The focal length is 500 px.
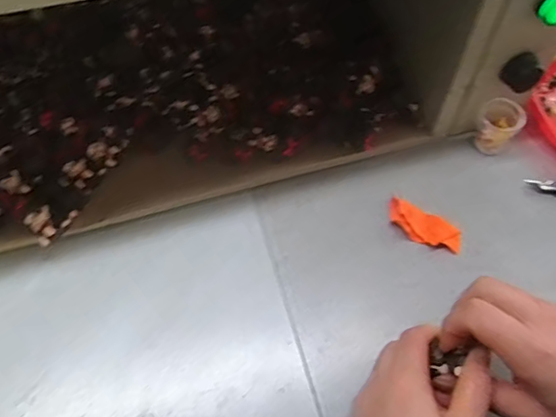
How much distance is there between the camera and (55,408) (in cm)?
35.4

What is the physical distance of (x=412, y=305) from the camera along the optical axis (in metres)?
0.403

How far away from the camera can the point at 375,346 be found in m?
0.382

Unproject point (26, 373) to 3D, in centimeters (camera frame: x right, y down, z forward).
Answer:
(-18.2, 12.0, 36.5)

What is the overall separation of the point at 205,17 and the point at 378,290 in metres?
0.333

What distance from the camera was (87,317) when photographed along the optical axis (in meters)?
0.386

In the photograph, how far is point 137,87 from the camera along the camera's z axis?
0.497 meters

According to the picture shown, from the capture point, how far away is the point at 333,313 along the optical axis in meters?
0.398

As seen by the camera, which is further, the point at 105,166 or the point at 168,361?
the point at 105,166

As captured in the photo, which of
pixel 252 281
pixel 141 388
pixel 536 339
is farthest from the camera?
pixel 252 281

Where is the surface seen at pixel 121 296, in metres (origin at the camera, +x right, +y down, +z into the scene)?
(-0.123, 0.069, 0.393)

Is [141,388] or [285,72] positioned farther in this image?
[285,72]

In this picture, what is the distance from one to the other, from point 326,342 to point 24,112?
1.125 feet

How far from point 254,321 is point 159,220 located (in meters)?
0.121

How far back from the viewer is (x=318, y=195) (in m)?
0.449

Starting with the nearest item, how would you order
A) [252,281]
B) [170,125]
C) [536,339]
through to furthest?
[536,339], [252,281], [170,125]

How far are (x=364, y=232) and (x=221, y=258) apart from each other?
0.413 feet

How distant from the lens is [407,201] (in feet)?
1.468

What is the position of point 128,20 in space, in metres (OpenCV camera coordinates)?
(-0.161, -0.203, 0.548)

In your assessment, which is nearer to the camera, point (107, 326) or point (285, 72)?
point (107, 326)

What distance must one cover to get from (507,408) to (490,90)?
282 millimetres

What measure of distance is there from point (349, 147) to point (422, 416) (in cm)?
24.9

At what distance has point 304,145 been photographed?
0.467 meters
